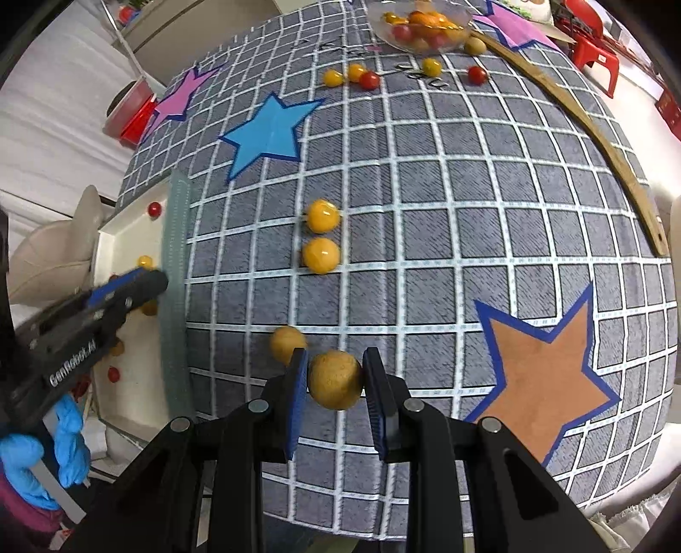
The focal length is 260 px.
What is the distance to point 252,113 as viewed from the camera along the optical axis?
0.248m

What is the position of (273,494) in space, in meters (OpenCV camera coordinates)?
(-0.052, 0.174, 0.169)

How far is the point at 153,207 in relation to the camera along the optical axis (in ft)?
0.821

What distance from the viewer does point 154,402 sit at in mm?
222

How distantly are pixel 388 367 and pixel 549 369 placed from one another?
4.63 inches

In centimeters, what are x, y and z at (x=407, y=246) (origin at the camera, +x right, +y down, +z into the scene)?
(5.0, -3.0, 17.2)

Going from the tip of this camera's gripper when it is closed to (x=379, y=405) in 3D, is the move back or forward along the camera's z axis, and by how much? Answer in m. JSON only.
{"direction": "back", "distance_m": 0.054}

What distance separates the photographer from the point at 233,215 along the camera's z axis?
22.5cm

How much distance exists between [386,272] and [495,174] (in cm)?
11.8

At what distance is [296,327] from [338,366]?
82mm

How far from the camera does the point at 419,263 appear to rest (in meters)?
0.168

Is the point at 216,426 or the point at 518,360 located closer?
the point at 216,426

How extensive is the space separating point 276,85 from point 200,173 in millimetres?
146

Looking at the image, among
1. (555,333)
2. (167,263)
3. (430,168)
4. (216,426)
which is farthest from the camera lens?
(167,263)

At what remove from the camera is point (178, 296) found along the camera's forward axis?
21.9 centimetres

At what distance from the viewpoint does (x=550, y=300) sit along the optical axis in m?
0.135

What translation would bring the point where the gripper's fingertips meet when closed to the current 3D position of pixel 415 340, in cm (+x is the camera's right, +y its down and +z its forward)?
(5.1, -0.4, 3.2)

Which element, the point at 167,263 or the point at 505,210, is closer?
the point at 505,210

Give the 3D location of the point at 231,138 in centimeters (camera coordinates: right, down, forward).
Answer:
(-11.9, -17.4, 24.9)

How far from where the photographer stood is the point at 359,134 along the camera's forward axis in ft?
0.650

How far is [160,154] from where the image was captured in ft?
0.993

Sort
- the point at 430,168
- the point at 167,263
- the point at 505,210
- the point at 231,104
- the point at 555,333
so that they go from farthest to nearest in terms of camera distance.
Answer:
1. the point at 231,104
2. the point at 167,263
3. the point at 430,168
4. the point at 505,210
5. the point at 555,333

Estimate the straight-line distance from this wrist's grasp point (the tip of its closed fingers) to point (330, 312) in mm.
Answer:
57

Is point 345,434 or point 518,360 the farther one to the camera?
point 345,434

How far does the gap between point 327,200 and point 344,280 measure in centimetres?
6.6

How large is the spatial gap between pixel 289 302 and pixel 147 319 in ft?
0.610

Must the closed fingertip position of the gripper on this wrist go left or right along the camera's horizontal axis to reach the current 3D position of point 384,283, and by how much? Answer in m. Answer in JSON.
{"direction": "right", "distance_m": 0.033}
